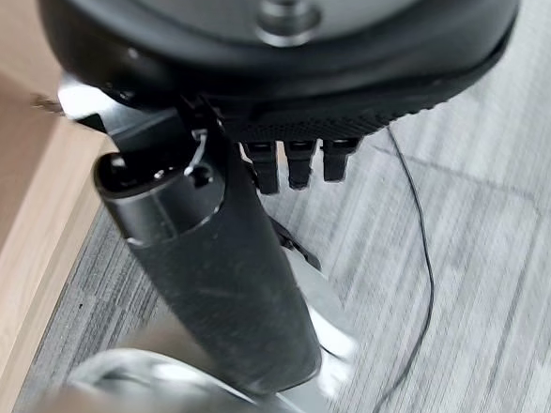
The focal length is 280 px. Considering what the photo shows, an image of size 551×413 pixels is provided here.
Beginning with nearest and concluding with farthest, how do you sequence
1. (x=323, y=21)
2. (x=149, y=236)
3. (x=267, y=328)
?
(x=323, y=21) < (x=149, y=236) < (x=267, y=328)

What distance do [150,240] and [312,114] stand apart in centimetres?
4.7

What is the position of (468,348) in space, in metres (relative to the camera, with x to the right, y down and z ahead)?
(0.341, 0.251, 0.506)

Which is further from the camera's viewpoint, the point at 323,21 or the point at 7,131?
the point at 7,131

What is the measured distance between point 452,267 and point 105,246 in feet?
2.152

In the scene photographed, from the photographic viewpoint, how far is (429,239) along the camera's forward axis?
526 millimetres

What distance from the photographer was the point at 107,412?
4.75 inches

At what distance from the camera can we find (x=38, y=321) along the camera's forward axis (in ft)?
1.696

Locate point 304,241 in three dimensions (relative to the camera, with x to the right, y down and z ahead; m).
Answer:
(0.056, 0.066, 0.539)

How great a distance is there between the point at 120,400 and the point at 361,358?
0.485 m

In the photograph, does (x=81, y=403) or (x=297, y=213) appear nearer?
(x=81, y=403)

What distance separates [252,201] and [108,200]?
0.036 metres

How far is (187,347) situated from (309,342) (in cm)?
6.1

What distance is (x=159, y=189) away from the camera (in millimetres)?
62

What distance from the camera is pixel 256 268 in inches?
3.30

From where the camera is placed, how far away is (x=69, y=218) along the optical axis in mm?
508

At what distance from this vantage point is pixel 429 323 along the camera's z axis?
0.513 metres

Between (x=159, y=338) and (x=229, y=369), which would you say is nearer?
(x=229, y=369)

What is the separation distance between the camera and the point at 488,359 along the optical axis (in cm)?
50.3

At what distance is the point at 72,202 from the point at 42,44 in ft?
1.126

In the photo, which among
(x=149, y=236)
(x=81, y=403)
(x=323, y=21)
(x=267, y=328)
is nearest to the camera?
(x=323, y=21)

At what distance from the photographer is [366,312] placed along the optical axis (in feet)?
1.709

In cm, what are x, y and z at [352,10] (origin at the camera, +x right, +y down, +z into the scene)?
(1.2, -3.0, 4.4)
